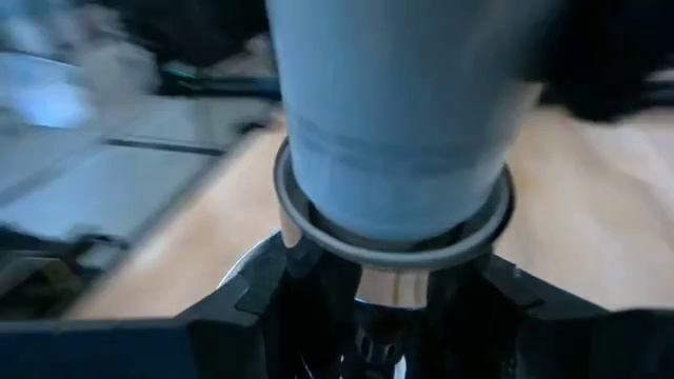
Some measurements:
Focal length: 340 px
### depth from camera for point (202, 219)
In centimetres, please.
~32.2 centimetres

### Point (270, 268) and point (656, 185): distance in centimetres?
~38.7 centimetres

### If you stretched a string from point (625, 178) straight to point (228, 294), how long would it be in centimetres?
~39.4 centimetres

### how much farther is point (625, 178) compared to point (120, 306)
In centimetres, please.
~7.7 centimetres

